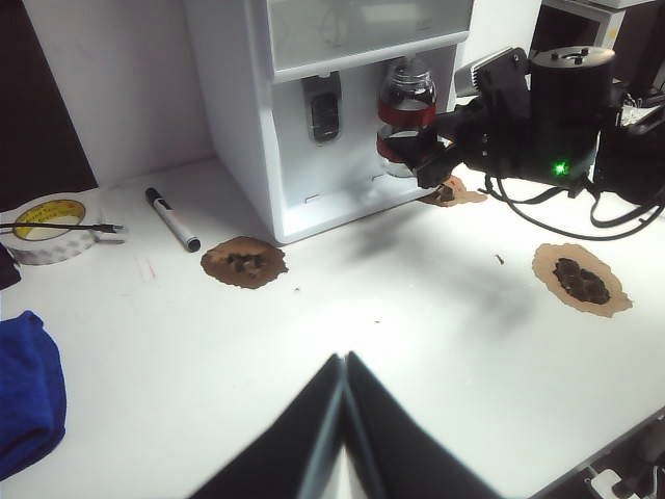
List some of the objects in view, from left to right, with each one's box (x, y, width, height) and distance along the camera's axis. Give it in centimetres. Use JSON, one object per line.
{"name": "blue cloth", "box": [0, 311, 65, 169], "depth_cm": 41.0}
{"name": "white tape roll", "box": [0, 189, 100, 76], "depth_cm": 57.1}

